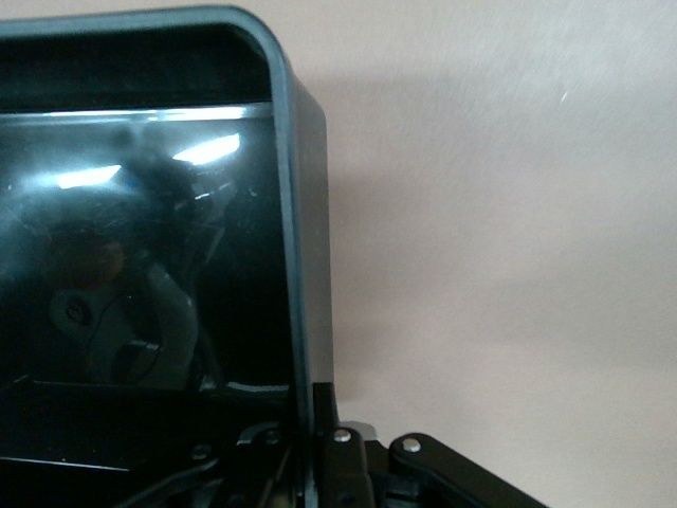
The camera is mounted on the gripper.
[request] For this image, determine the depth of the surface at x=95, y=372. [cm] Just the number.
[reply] 26.4
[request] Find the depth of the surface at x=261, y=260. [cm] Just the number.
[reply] 22.9
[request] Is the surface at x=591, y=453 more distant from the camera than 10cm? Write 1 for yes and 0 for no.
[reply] 1
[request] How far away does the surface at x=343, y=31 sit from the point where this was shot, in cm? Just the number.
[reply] 20.1
